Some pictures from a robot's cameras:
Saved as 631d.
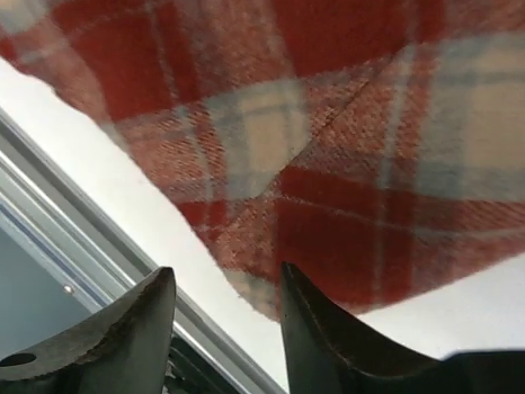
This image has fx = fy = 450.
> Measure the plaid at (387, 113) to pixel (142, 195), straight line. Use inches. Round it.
About 6 inches.
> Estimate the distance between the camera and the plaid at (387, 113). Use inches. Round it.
About 5 inches.
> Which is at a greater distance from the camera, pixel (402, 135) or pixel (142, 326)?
Pixel (402, 135).
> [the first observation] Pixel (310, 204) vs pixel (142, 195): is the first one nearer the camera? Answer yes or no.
Yes.
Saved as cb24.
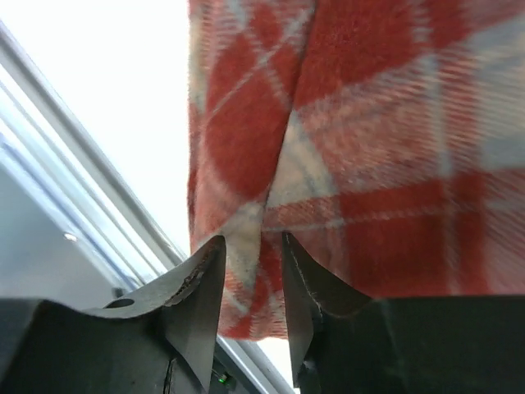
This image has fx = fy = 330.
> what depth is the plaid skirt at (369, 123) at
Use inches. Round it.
About 4 inches.
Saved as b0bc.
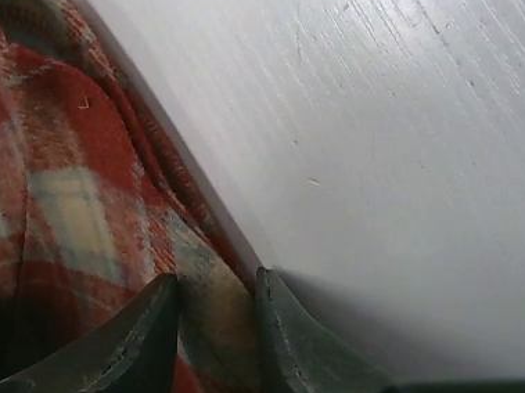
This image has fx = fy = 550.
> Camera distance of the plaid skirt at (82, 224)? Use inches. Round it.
About 7 inches.
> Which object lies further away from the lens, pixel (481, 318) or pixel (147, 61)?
Pixel (147, 61).
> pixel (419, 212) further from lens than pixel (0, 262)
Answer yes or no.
No.
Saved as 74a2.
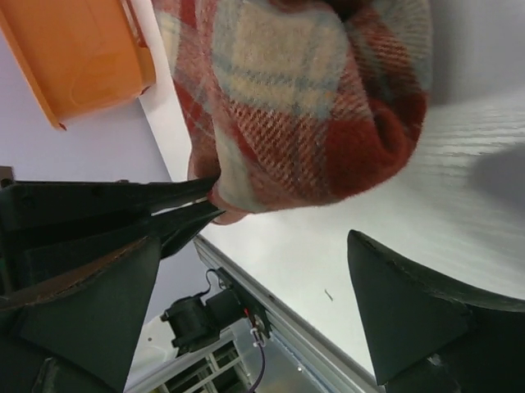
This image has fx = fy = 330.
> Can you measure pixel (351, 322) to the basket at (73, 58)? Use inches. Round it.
About 19 inches.
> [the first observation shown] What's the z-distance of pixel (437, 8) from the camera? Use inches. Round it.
About 4 inches.
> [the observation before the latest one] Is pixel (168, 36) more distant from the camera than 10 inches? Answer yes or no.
No.
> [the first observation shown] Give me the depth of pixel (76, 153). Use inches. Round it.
About 10 inches.
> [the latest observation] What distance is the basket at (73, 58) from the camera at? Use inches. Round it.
About 17 inches.
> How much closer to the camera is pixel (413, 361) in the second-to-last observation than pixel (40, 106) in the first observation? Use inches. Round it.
5 inches.
